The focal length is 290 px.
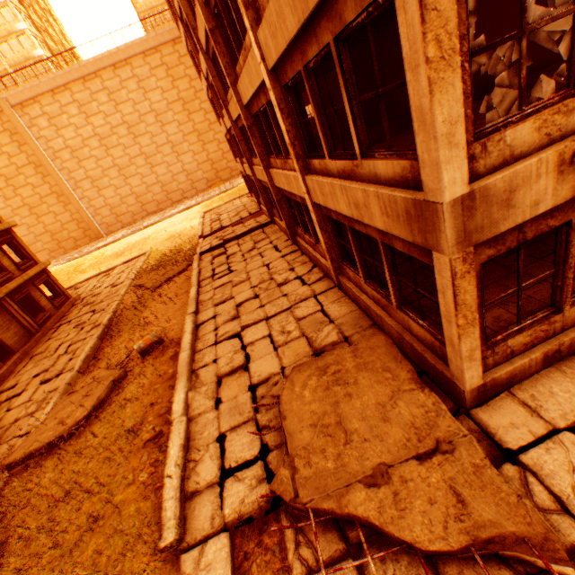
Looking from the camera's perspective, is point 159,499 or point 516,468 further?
point 159,499

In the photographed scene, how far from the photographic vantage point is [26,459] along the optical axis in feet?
25.0

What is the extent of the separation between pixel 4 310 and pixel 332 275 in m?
18.7

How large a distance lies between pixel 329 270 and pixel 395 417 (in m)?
5.80

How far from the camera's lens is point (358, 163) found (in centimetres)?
465

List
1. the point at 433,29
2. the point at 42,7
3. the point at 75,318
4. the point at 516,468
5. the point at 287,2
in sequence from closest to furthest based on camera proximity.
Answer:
the point at 433,29 < the point at 516,468 < the point at 287,2 < the point at 75,318 < the point at 42,7

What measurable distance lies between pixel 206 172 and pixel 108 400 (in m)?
40.5

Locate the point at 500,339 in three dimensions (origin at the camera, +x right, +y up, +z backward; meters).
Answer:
(3.29, -0.80, -4.43)

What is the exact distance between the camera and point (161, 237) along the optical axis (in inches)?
1131

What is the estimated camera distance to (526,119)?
10.1 feet

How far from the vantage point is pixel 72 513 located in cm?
536

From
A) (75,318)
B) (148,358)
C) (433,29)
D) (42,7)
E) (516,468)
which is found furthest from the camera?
(42,7)

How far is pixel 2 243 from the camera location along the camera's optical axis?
17.9 m

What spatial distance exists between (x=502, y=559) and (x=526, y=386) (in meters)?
2.41

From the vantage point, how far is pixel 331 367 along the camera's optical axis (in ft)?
18.6

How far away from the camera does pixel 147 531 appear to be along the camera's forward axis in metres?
4.67

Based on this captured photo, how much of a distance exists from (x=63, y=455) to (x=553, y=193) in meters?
10.7

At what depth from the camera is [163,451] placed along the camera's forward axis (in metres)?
5.87

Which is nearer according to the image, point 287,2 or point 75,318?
point 287,2

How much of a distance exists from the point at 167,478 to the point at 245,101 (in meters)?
11.1

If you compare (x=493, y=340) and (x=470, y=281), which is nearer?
(x=470, y=281)

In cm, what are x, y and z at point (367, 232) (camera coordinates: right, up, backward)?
(154, 106, -552)

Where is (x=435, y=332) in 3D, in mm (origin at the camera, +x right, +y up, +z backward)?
(2530, -777, -4922)
